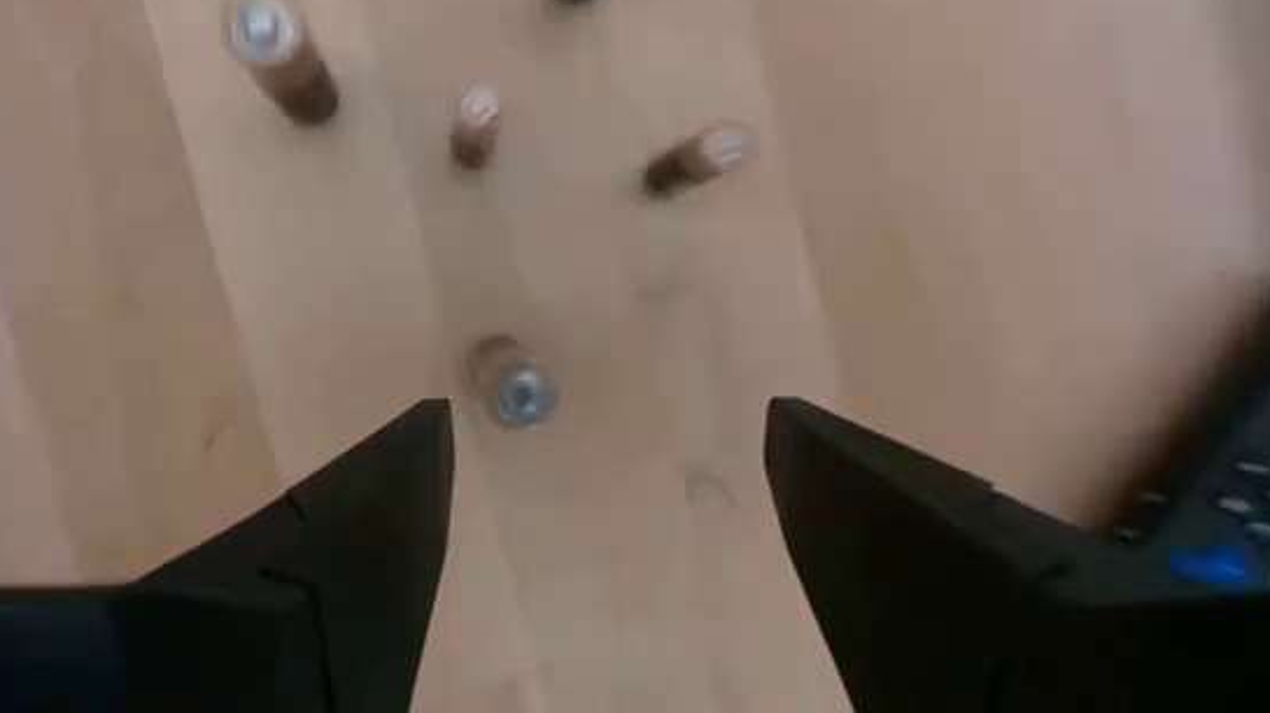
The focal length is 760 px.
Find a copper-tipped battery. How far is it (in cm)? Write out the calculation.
Position in the image: (269, 38)
Opposite edges: (253, 72), (311, 42)
Span in the image = √((311 − 253)² + (72 − 42)²) = 65 px
True span ≈ 1.2 cm
Distance from the camera = focal length × true span ÷ span in the image = 760 × 1.2 ÷ 65 = 14.0 cm
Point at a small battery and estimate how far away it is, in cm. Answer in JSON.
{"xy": [709, 161], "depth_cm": 16.2}
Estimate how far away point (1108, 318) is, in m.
0.20
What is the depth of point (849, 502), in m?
0.08
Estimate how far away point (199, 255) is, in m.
0.17
